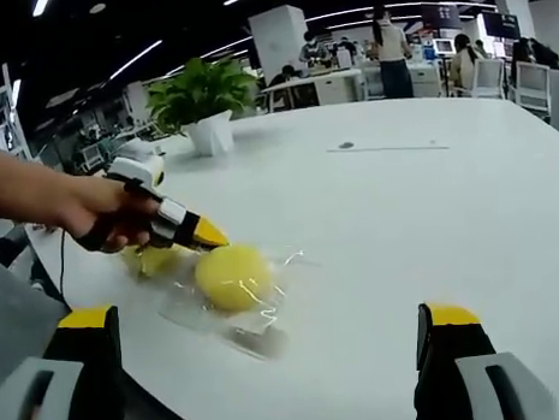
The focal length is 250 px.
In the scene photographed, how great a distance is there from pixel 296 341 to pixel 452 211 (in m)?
0.265

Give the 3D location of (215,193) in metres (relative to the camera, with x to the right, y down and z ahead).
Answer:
(-0.138, -0.036, 0.539)

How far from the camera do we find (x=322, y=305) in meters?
0.238

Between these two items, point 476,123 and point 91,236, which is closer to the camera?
point 91,236

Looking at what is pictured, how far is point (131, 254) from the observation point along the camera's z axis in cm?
33.1

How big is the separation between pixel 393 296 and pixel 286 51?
237.27 inches

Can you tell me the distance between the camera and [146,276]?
0.340 m

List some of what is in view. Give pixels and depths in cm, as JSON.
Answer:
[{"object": "white table", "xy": [459, 214], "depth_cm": 28.1}]

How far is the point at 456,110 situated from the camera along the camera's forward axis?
0.664 metres

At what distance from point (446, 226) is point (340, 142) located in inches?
15.71

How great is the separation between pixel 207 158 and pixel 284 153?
29.6 cm

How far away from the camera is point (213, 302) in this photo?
26.6 cm

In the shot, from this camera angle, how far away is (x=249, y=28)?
4.954m

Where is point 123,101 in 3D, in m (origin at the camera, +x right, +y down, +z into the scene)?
(-4.122, -2.833, 5.327)

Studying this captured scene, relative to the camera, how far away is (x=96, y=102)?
481.5cm

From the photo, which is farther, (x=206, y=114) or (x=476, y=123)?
(x=206, y=114)

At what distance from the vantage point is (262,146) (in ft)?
2.475

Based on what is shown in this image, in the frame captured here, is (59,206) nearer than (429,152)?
Yes
